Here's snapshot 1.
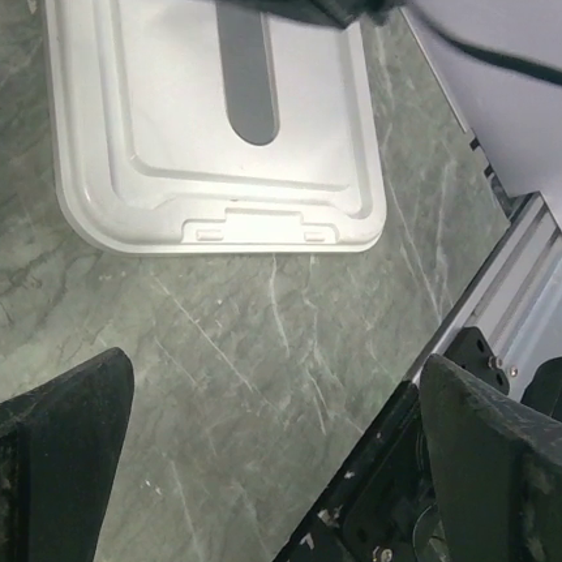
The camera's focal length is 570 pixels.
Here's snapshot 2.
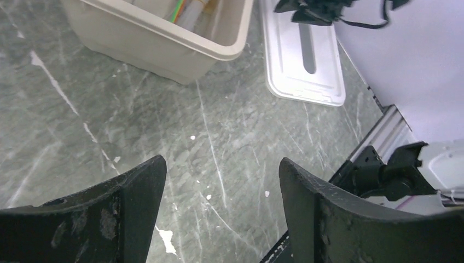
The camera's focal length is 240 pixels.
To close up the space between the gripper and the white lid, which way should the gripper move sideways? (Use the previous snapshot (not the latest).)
left
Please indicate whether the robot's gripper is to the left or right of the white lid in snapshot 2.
left
